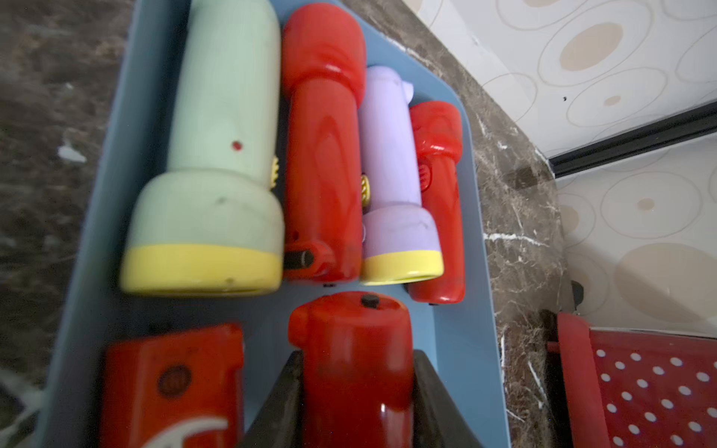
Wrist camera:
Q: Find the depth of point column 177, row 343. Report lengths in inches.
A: Roughly 2.7 in.
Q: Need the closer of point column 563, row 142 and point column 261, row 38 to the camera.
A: Point column 261, row 38.
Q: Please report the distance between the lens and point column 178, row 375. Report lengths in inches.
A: Roughly 2.6 in.
